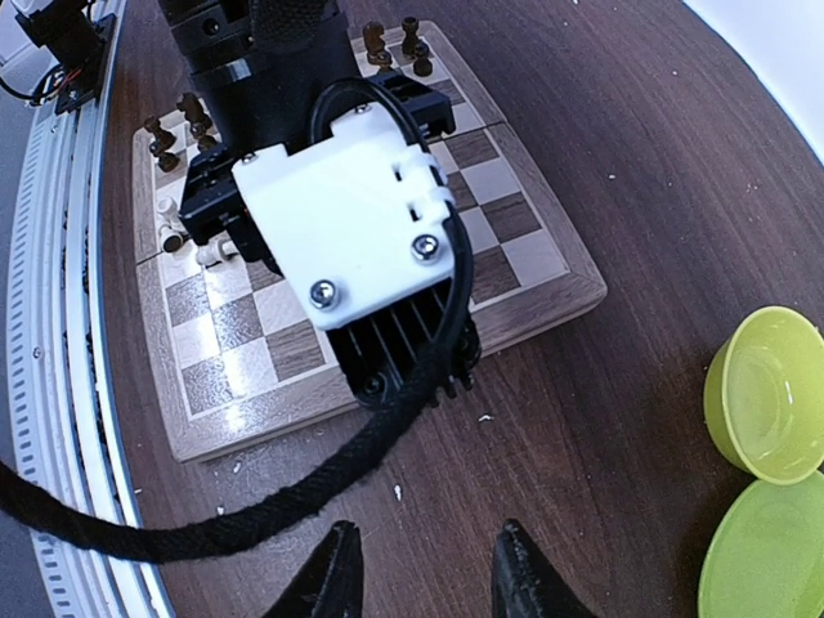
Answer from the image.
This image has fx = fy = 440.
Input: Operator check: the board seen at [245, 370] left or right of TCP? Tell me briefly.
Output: The board lies to the gripper's left.
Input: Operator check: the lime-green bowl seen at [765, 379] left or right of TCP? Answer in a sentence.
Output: The lime-green bowl seen at [765, 379] lies to the gripper's right.
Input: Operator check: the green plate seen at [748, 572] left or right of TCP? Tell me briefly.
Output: The green plate lies to the gripper's right.
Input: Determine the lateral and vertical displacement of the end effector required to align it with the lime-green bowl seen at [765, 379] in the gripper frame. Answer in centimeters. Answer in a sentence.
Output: The gripper should go 24.6 centimeters to the right and 5.8 centimeters down.
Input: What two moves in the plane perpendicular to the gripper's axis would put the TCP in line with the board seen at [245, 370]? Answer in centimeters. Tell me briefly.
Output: You'd move 10.5 centimeters to the left and 4.6 centimeters down.
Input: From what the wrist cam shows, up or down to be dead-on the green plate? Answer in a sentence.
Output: For the jaws to point directly at the green plate, the camera frame direction is down.
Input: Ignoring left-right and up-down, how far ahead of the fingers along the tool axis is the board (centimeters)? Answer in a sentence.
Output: Counting only the direction the gripper points, the board is ahead of the jaw tips by 14.6 centimeters.
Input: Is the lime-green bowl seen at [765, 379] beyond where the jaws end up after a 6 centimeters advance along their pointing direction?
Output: Yes.
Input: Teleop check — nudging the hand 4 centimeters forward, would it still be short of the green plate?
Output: Yes.
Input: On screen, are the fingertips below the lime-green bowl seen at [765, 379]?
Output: Yes.
